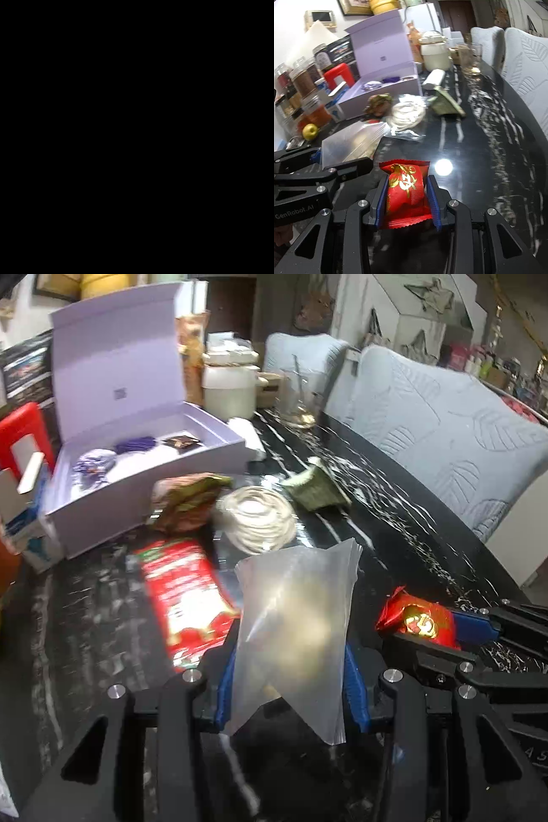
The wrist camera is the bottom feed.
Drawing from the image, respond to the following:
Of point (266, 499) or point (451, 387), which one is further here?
point (451, 387)

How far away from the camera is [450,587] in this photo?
21.3 cm

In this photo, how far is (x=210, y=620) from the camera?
0.560 feet

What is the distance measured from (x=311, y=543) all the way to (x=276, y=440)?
23.2 cm

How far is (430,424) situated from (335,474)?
9.95 inches

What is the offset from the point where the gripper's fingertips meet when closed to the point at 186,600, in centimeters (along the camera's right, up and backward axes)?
(-7.2, 0.3, -5.0)

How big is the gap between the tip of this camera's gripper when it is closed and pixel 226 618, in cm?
6.1

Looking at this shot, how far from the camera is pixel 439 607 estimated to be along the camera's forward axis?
0.422ft

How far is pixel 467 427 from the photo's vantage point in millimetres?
324

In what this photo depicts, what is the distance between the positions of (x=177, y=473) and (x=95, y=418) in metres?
0.240

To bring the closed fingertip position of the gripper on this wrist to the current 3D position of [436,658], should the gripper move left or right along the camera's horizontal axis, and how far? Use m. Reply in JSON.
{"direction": "right", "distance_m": 0.069}

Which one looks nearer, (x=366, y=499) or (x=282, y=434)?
(x=366, y=499)

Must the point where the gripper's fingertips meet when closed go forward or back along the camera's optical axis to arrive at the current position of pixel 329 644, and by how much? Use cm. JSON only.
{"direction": "back", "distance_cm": 3.1}

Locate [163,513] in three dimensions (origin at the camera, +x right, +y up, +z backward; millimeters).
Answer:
(-91, 29, -200)

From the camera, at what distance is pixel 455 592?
0.684 feet

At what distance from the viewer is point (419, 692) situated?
63 mm

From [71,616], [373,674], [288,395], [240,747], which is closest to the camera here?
[373,674]

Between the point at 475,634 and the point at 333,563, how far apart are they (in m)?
0.106

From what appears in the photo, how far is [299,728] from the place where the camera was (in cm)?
13.1

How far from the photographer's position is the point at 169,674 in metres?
0.149

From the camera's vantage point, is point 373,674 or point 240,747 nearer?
point 373,674

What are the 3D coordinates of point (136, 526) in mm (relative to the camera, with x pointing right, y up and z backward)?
(-143, 23, -242)

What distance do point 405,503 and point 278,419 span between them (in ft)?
1.014

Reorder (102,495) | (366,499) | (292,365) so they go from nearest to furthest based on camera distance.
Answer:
(102,495), (366,499), (292,365)

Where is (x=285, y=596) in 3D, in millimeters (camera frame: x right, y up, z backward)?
(5, -20, -109)

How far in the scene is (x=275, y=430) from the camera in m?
0.432

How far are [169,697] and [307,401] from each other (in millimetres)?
466
